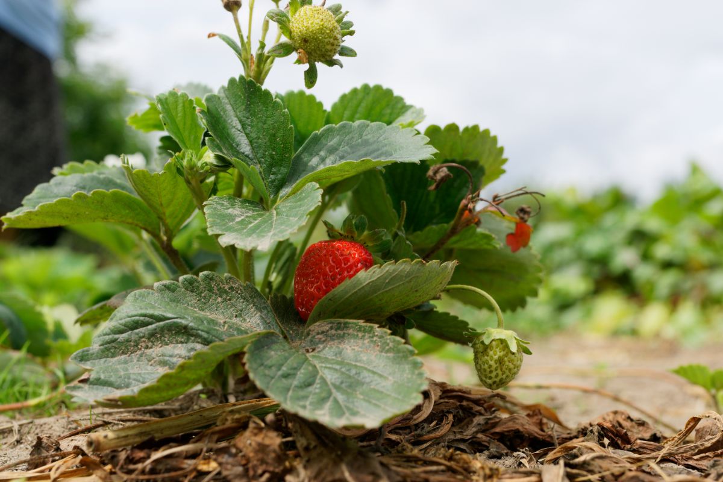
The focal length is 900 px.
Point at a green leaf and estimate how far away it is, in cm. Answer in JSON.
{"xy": [171, 338], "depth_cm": 28.7}
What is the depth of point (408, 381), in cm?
27.0
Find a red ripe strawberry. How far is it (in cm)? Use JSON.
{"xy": [326, 270], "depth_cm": 30.5}
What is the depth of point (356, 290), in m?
0.289
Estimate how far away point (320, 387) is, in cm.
27.0
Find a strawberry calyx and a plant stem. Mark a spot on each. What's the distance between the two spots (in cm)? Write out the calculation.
Strawberry calyx: pixel (507, 338), depth: about 30.7 cm
Plant stem: pixel (199, 205), depth: about 31.9 cm
Offset in the image plane: about 11.6 cm
Depth offset = 31.9 - 30.7 = 1.2 cm
Total distance = sqrt(offset in the image plane^2 + depth offset^2) = sqrt(11.6^2 + 1.2^2) = 11.7 cm
